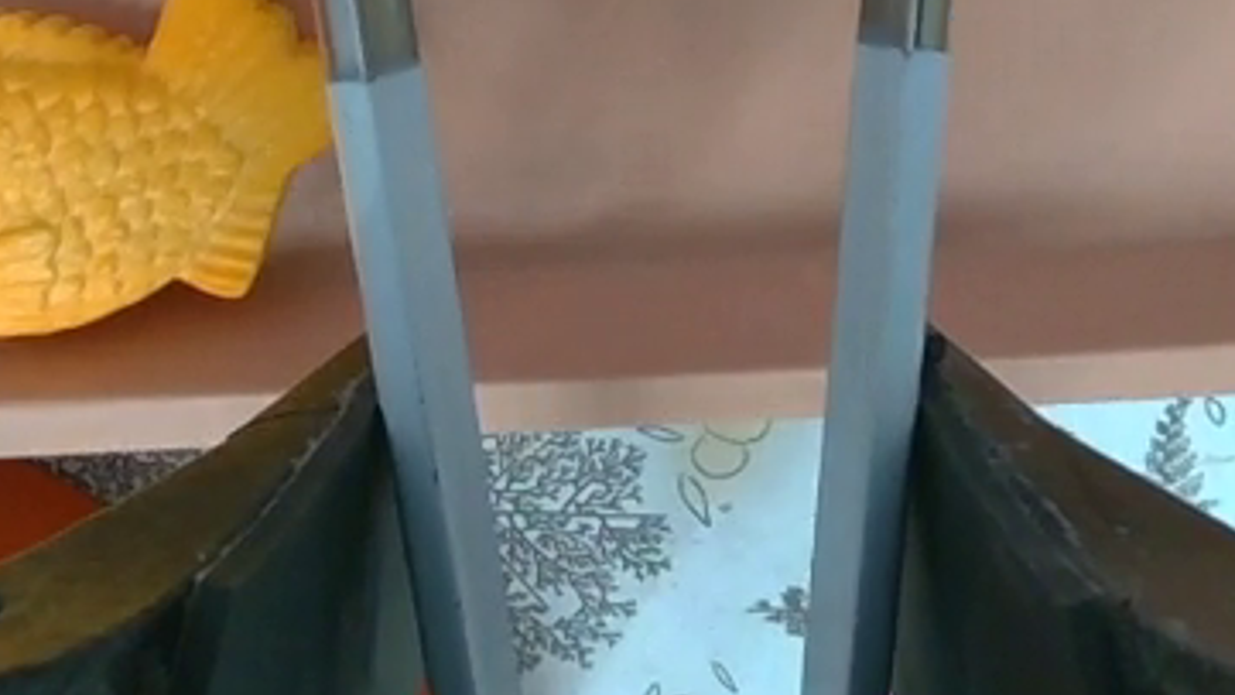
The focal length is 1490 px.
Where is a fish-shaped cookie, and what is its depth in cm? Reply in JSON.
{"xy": [56, 172], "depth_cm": 15.6}
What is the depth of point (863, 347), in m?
0.114
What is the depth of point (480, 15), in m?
0.171
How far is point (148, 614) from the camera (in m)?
0.072
